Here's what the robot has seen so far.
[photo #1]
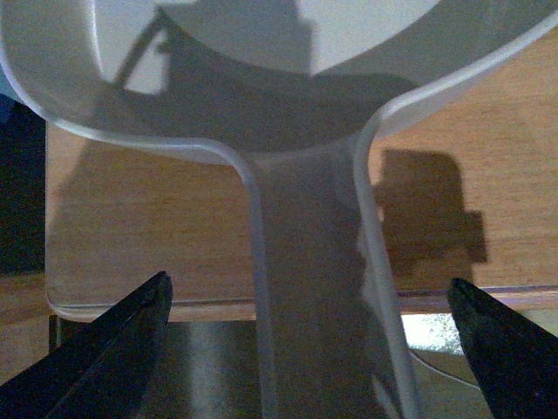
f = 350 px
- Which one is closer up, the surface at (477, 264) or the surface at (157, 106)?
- the surface at (477, 264)
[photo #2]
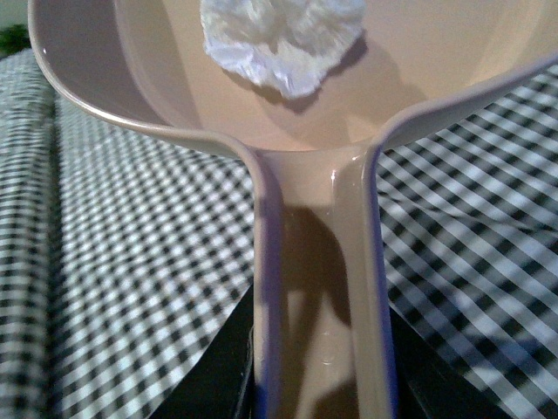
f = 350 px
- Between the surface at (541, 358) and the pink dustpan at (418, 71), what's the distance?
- about 18.1cm
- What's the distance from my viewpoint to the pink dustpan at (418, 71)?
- about 14.7cm
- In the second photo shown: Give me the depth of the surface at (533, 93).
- about 33.0cm
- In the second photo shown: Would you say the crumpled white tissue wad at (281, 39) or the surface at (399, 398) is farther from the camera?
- the crumpled white tissue wad at (281, 39)
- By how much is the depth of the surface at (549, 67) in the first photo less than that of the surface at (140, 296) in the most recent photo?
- 20.3cm
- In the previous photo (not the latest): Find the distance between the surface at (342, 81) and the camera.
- about 15.5cm
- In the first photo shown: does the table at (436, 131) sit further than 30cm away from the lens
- no
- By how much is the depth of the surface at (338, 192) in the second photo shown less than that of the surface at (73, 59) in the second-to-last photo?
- 6.7cm
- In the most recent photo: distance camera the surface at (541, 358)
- about 20.2cm
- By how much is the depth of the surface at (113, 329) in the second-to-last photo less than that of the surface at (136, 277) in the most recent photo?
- 28.5cm
